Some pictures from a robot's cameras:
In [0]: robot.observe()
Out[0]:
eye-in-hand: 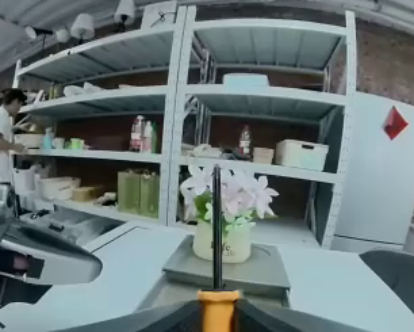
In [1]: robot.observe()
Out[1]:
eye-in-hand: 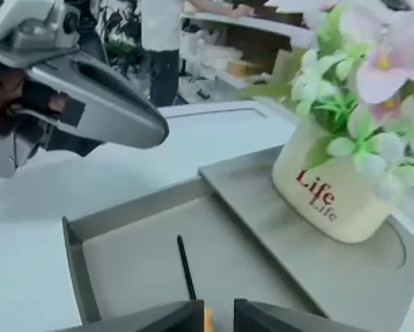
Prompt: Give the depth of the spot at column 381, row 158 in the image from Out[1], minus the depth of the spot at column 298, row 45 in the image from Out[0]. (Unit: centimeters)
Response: -115.8cm

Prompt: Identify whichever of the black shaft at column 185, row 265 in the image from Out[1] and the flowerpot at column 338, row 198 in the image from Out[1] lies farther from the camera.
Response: the black shaft

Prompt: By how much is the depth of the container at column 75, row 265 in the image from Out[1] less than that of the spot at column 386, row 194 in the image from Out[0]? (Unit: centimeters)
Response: 82.5cm

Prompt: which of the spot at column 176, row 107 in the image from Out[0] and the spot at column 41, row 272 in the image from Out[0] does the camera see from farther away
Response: the spot at column 176, row 107 in the image from Out[0]

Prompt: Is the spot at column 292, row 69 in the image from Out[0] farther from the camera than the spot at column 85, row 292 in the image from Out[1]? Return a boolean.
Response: true

